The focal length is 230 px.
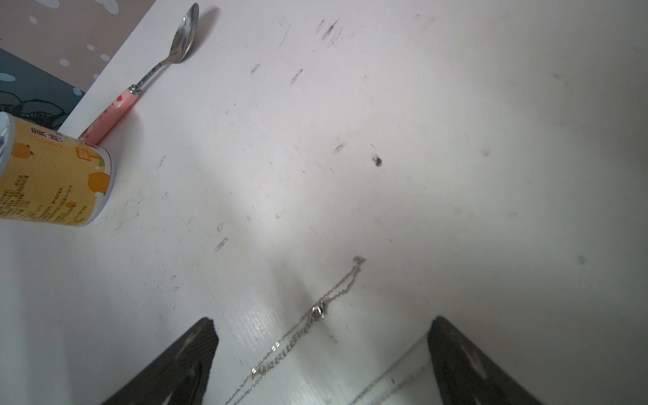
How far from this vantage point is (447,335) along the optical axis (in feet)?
0.271

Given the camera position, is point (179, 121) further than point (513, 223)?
Yes

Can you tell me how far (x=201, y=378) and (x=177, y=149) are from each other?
16.1 cm

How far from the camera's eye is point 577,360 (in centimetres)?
8.2

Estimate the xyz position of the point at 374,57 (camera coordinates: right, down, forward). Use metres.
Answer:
(0.032, -0.082, 0.139)

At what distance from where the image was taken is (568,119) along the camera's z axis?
0.322ft

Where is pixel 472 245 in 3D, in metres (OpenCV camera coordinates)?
(0.066, 0.019, 0.100)

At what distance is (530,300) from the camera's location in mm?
90

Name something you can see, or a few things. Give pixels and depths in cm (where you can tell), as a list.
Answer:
- thin silver chain necklace (317, 311)
- yellow fruit-printed can (52, 179): 17.4 cm

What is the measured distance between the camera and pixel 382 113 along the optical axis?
130mm

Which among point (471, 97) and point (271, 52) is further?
point (271, 52)

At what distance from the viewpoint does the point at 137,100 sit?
0.225m

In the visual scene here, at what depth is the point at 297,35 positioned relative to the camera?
16.7 centimetres

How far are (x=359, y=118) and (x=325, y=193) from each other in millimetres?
46

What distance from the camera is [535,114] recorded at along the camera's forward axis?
10.3 cm

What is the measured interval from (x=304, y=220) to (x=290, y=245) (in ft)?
0.052

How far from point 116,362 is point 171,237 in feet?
0.287

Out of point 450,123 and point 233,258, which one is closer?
point 450,123
